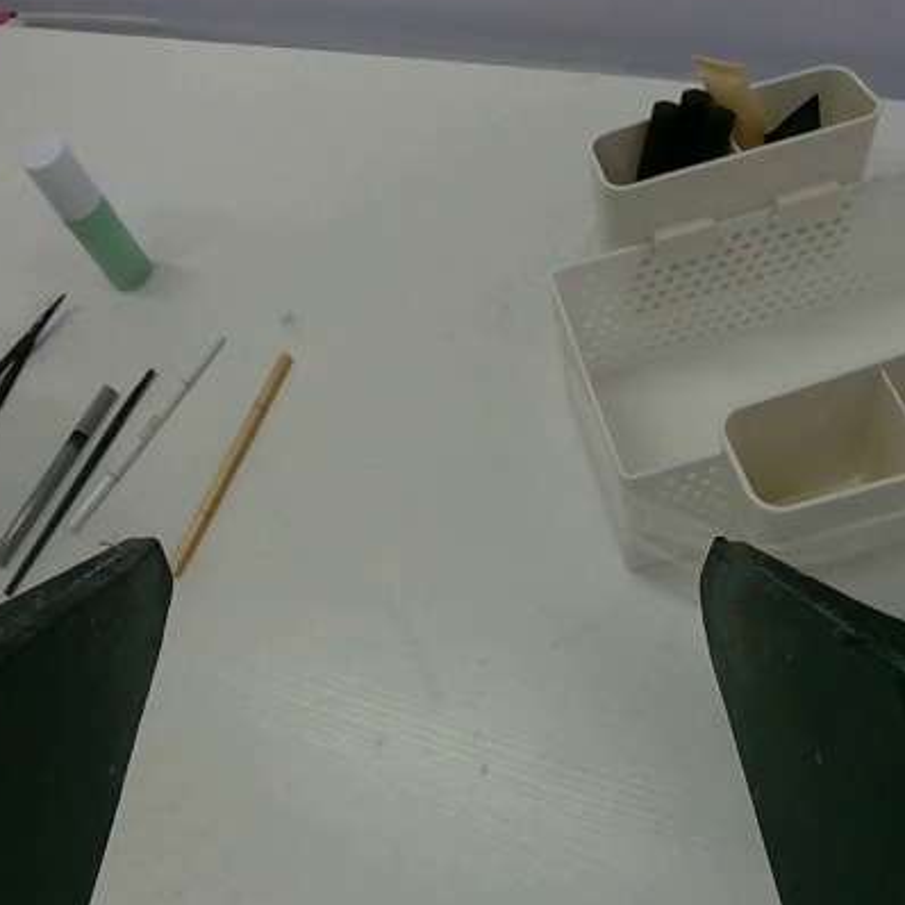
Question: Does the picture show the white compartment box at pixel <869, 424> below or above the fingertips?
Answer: Above.

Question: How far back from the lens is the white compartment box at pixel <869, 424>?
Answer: Roughly 13.9 inches.

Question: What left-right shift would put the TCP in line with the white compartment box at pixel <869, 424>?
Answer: Right: 6.8 inches.

